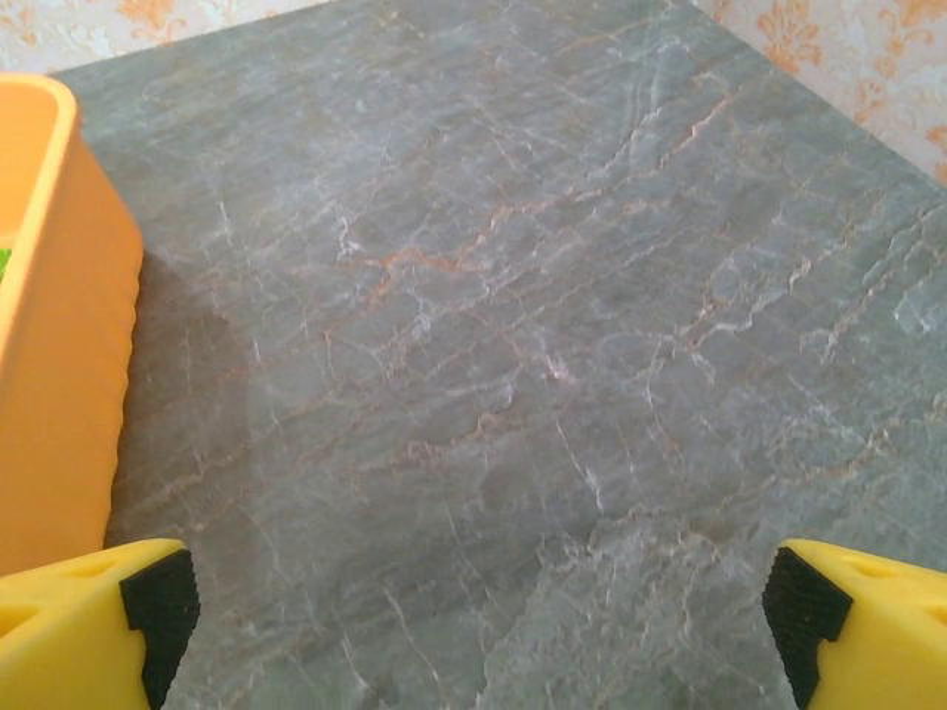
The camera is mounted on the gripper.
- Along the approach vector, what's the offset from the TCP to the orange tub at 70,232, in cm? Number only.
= 10.5
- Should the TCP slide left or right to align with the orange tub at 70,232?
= left
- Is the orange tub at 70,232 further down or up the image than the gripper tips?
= up
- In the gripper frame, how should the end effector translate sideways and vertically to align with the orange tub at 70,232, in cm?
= 12.6 left, then 2.8 up
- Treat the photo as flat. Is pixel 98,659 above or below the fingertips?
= below
